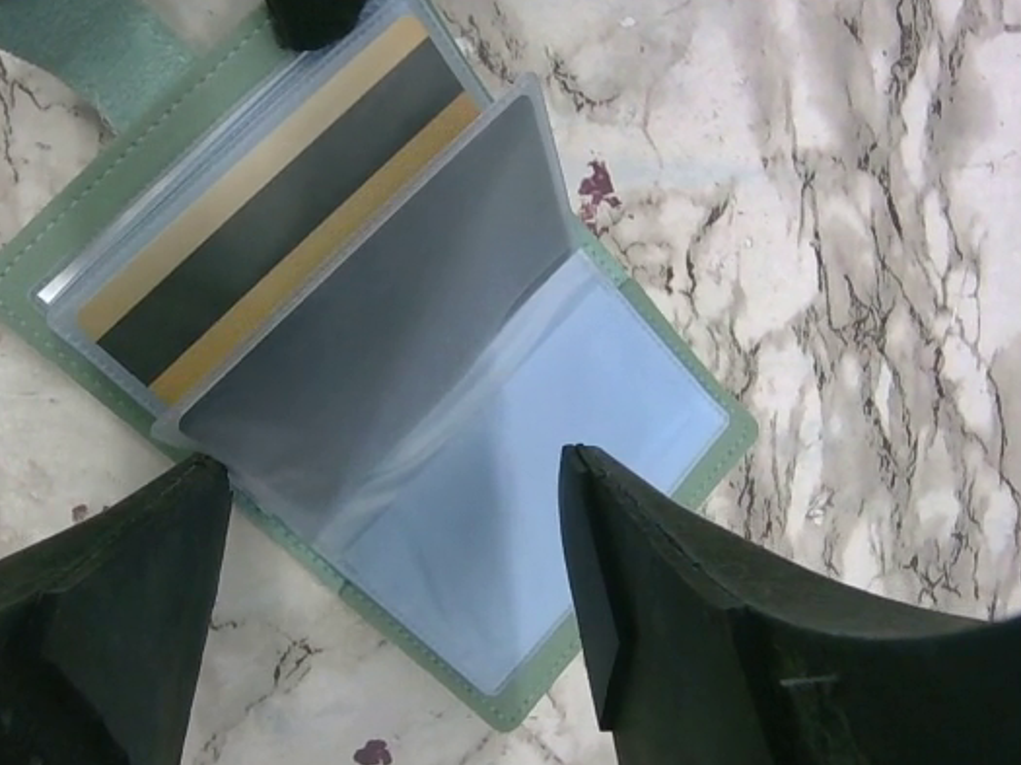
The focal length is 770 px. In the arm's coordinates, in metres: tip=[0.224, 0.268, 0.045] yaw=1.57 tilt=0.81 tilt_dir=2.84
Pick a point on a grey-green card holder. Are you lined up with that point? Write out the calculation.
Grey-green card holder: at (61, 310)
Where the gripper would land, going straight down: (375, 440)
Error right in the image ≈ -0.061 m
Error up in the image ≈ 0.031 m
Image right, in the arm's axes = (cos(yaw), sin(yaw)) = (cos(1.57), sin(1.57)) = (0.001, 1.000)
Image up, in the arm's axes = (-sin(yaw), cos(yaw)) = (-1.000, 0.001)
Move = error right × image right + error up × image up = -0.061 × (0.001, 1.000) + 0.031 × (-1.000, 0.001) = (-0.031, -0.061) m
Goal = tip + move = (0.224, 0.268) + (-0.031, -0.061) = (0.193, 0.207) m
Distance to move = √((-0.031)² + (-0.061)²) = 0.068 m
Lined up (within 0.02 m)? 0.068 ≥ 0.02, so no
